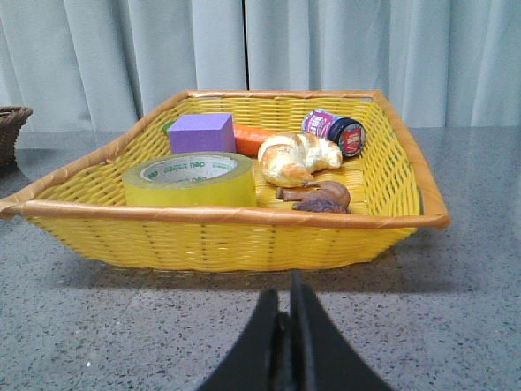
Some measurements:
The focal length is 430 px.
**Suppose someone exchanges the positions of the brown toy animal and the tape; where would the brown toy animal sit relative to the tape in the photo, right or left?
A) right
B) left**
B) left

**Suppose the tape is pushed on its right side, camera view. Does it slide toward the brown toy animal?
A) no
B) yes**
A) no

